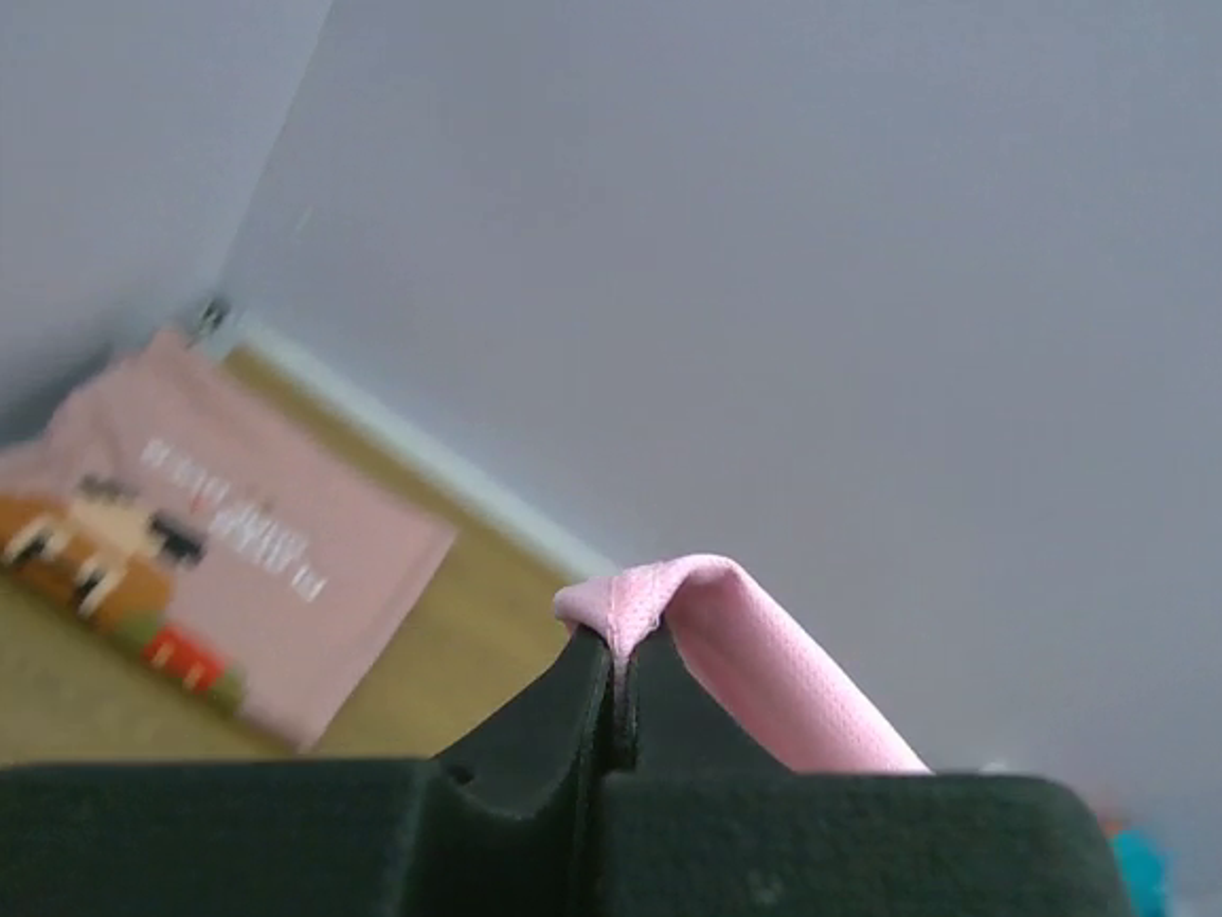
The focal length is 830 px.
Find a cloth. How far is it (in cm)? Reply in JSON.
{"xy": [174, 513], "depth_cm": 52.3}
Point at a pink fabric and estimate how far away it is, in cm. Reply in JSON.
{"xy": [744, 646], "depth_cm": 16.2}
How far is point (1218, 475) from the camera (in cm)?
62.7
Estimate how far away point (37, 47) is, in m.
0.35
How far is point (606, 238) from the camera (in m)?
0.61
